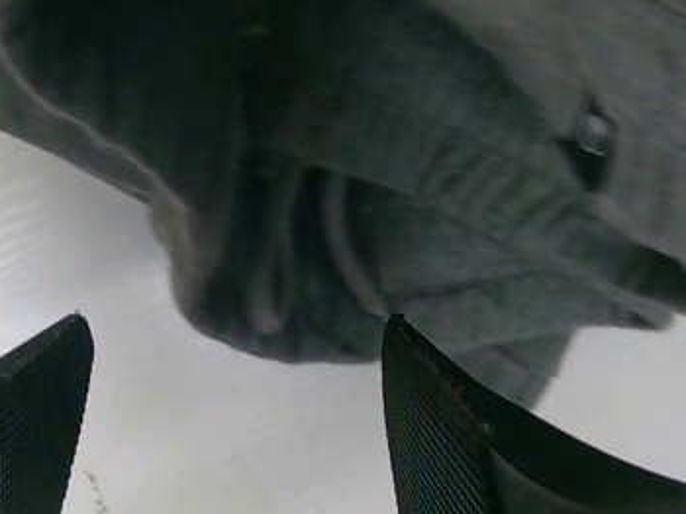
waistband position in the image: (x=485, y=210)
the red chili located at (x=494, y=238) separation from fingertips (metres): Not in this picture.
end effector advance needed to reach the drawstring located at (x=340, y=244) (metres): 0.032
